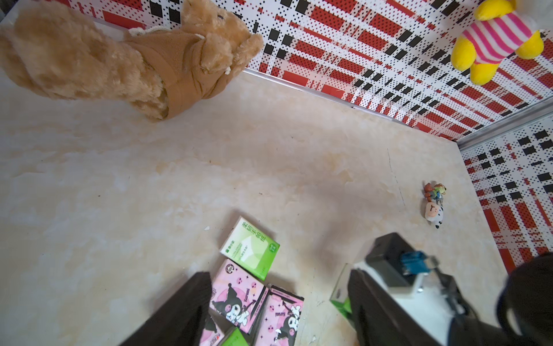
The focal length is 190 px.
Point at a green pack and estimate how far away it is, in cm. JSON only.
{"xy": [248, 248], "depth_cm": 27.6}
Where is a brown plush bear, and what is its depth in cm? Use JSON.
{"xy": [162, 70], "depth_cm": 24.0}
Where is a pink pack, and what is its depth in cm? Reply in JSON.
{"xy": [239, 294], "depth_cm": 25.3}
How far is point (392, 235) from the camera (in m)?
0.18
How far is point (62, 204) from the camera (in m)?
0.24
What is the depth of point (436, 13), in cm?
37.5
